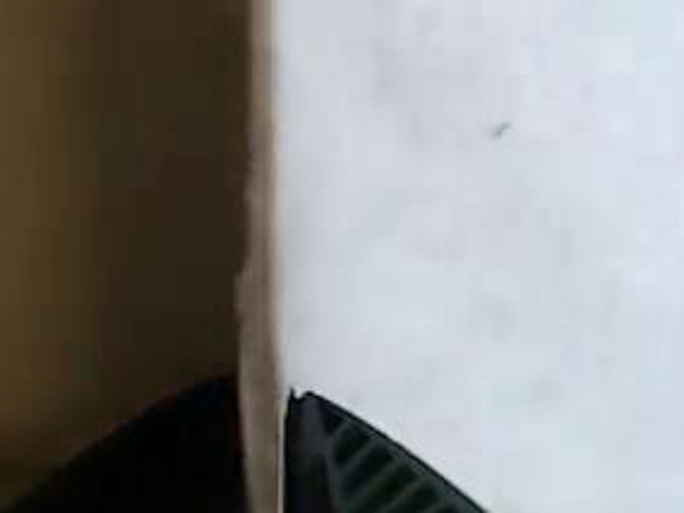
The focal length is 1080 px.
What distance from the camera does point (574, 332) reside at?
0.157 m

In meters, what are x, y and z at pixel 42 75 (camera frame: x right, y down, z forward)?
(-0.042, -0.026, 0.154)

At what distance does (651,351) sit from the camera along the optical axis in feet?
0.517

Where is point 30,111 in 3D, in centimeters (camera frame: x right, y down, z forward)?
(-4.5, -2.1, 15.5)

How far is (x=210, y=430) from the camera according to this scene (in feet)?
0.433

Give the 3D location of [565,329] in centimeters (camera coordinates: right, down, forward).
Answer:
(3.2, 1.1, 15.7)

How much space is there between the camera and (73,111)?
0.155m

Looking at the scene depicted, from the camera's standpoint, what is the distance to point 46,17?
0.498 feet

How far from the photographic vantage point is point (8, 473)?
0.165 meters

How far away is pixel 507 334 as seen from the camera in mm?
157

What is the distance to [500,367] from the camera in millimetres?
159

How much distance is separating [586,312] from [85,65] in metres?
0.080

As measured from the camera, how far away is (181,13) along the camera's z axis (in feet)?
0.500
